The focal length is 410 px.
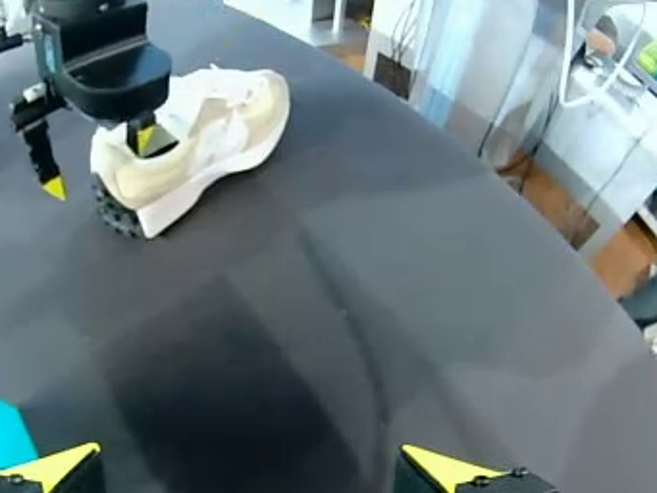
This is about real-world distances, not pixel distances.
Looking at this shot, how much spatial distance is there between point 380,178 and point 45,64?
15.17 inches

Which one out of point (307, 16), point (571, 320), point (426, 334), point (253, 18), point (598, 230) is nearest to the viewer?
point (426, 334)

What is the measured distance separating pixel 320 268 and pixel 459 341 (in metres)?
0.16

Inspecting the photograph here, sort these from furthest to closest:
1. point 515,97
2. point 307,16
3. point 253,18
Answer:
point 307,16 > point 515,97 > point 253,18

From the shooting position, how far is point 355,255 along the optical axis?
1.401ft

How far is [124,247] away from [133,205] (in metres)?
0.05

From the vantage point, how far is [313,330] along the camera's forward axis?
37.1 cm

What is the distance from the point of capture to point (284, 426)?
31.6cm

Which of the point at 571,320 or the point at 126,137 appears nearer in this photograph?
the point at 126,137

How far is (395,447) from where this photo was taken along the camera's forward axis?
1.050 ft

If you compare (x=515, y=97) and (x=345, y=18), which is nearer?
(x=515, y=97)

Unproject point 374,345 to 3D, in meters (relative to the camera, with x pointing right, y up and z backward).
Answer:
(0.045, -0.091, -0.372)

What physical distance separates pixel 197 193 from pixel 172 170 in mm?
48

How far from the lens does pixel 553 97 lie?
976mm

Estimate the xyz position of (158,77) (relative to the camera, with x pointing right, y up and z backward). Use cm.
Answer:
(-10.2, 11.1, -22.9)

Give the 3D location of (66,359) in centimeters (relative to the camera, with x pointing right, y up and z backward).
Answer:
(-24.2, -10.2, -31.3)

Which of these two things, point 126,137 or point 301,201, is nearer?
point 126,137

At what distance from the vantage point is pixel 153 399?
309 mm

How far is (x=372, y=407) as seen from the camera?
33.8cm

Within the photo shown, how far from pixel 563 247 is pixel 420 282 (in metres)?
0.24

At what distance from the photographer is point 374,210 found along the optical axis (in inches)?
18.36

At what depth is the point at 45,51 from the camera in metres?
0.20

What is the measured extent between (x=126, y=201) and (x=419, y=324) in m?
0.32
